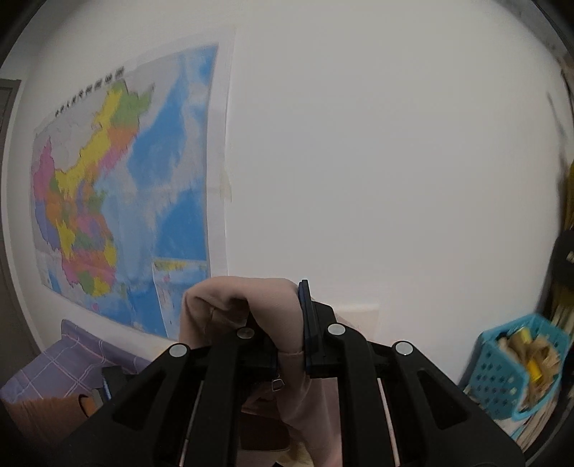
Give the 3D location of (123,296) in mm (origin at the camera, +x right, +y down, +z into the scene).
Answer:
(-343, 127, 358)

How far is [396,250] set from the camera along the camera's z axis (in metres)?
0.352

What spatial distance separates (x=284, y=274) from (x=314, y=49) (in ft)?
1.302

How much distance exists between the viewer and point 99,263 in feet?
1.145

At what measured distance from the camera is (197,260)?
366 mm

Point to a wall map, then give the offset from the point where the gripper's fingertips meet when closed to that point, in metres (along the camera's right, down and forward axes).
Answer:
[121, 194], offset (-0.333, -0.119, 0.215)

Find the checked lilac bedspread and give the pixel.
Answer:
(82, 355)

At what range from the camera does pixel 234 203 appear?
0.348 meters

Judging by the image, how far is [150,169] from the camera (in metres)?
0.335

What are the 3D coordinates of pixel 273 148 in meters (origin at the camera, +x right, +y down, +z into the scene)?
(-0.021, -0.135, 0.326)

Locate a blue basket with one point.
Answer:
(516, 370)

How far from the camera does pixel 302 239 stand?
35.3 cm

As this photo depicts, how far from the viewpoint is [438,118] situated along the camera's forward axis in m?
0.291

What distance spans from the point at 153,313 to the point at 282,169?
366 millimetres

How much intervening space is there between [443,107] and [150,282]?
0.654 meters

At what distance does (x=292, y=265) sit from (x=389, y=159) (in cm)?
23.9

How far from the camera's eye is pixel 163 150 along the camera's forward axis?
327 mm
